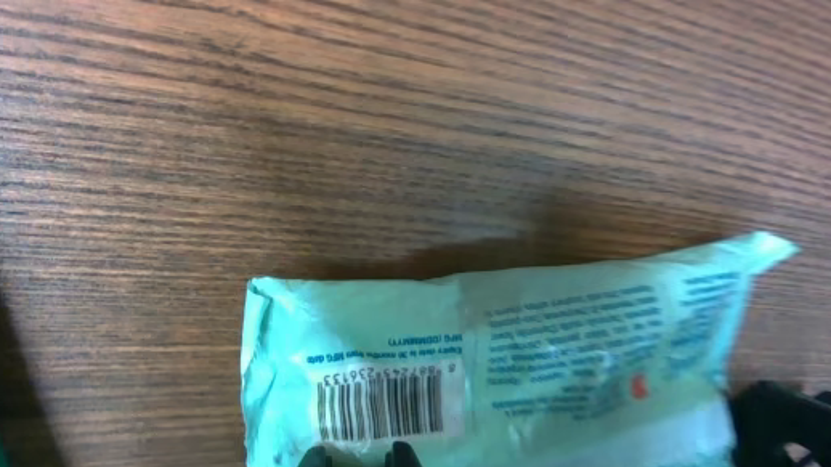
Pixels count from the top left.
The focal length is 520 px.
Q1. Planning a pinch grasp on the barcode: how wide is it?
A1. 12mm.

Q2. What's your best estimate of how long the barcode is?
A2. 23mm.

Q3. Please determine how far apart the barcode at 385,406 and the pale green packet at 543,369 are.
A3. 32mm.

